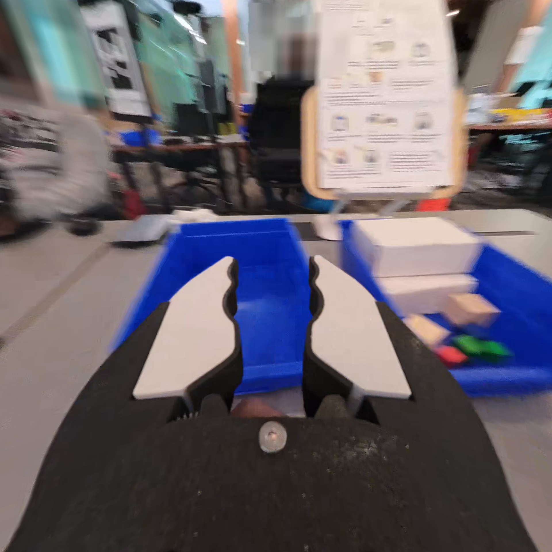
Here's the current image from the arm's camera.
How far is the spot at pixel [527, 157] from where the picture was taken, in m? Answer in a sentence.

The spot at pixel [527, 157] lies at roughly 3.80 meters from the camera.

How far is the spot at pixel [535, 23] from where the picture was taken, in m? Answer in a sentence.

The spot at pixel [535, 23] lies at roughly 3.74 meters from the camera.

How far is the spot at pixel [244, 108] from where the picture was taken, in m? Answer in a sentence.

The spot at pixel [244, 108] lies at roughly 3.40 meters from the camera.

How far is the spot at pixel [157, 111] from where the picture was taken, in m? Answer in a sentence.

The spot at pixel [157, 111] lies at roughly 4.80 meters from the camera.

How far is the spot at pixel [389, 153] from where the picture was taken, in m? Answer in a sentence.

The spot at pixel [389, 153] lies at roughly 0.49 meters from the camera.

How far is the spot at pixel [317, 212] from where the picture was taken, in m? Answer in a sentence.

The spot at pixel [317, 212] lies at roughly 2.41 meters from the camera.

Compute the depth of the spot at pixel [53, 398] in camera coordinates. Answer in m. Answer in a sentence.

The camera's distance to the spot at pixel [53, 398] comes out to 0.28 meters.

